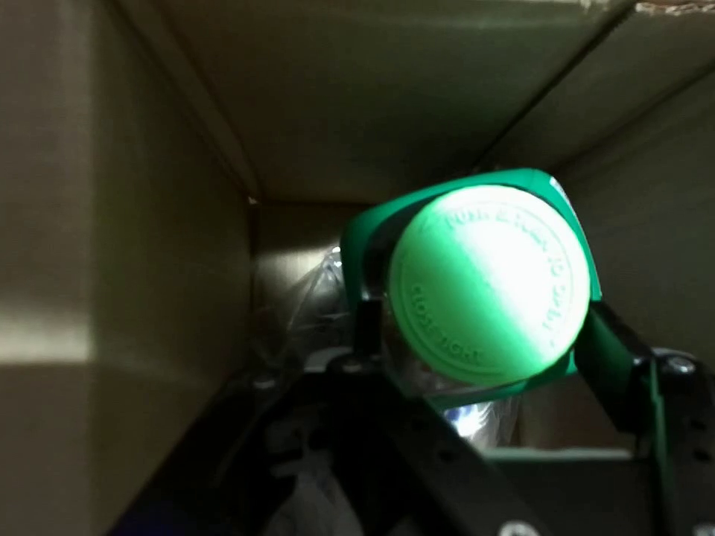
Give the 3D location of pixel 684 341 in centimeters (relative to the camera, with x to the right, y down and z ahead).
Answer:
(10.9, 2.4, 17.8)

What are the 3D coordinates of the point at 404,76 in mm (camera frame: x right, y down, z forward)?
(14, -56, 159)

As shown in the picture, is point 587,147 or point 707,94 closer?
point 707,94

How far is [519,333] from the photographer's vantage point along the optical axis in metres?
0.132

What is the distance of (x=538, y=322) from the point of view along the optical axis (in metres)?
0.133

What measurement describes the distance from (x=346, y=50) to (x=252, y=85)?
3.4 centimetres

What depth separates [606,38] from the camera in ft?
0.462

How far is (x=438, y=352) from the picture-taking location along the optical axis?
13.6 centimetres

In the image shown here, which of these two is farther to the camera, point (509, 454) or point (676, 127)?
point (676, 127)

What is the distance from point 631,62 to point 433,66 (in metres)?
0.057

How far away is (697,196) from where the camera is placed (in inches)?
6.69

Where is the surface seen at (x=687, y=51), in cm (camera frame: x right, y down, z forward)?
(9.1, -6.0, 14.7)

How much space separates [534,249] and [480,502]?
0.076 m

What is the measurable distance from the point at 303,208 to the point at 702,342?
0.674ft

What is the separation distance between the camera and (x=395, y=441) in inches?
3.55

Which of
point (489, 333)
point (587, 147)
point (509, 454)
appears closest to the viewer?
point (509, 454)

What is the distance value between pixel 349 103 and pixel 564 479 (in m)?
0.129

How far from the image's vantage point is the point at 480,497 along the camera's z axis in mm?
75

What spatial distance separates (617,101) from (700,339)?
0.082m

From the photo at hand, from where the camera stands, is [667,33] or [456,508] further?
[667,33]

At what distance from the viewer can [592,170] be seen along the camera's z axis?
0.221 m

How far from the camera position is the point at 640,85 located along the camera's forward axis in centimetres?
16.7

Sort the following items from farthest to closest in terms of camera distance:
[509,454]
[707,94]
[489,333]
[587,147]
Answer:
1. [587,147]
2. [707,94]
3. [489,333]
4. [509,454]
